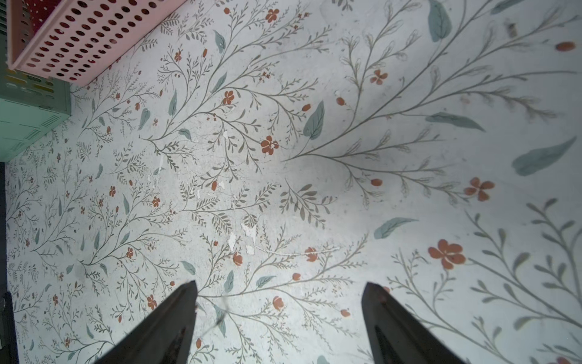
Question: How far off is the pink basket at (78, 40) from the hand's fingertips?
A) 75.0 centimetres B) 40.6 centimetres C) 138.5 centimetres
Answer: B

